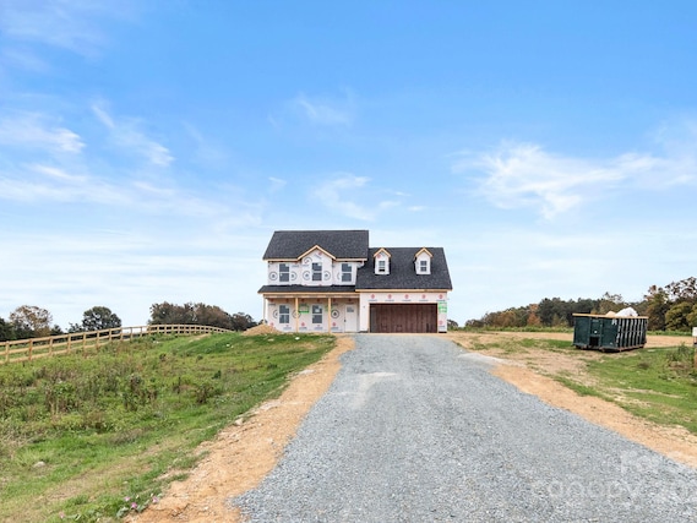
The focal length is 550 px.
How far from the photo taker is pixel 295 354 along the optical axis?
2595 centimetres

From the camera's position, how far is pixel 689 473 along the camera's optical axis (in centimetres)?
873

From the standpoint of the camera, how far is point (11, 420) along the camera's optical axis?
15025 millimetres

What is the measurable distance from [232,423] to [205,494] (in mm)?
4567

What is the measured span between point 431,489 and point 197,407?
9.99 meters

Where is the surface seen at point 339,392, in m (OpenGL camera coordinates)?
(-0.23, -3.50, -14.76)

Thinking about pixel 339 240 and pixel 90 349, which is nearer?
pixel 90 349

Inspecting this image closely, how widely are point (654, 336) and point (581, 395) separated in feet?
96.3

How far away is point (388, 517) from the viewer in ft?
22.5

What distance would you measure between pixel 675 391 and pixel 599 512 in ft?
41.0

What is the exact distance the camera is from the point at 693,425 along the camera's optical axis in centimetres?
1223

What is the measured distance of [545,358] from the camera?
24.6 m

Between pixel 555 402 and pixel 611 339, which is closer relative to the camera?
pixel 555 402

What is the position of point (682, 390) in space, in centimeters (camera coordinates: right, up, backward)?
(1073, -413, -1763)

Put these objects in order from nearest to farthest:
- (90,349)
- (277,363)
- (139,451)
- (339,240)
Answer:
(139,451)
(277,363)
(90,349)
(339,240)

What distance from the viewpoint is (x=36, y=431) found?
14160mm

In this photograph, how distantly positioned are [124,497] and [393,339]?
22.2 m

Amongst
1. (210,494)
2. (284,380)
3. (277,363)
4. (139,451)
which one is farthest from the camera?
(277,363)

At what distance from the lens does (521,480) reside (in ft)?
26.3

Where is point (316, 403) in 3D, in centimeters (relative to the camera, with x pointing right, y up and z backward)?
(-78, -347, -1352)

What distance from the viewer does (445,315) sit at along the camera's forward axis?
37.7 m

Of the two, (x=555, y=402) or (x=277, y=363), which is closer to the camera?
(x=555, y=402)

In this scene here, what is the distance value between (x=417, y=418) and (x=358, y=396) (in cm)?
283
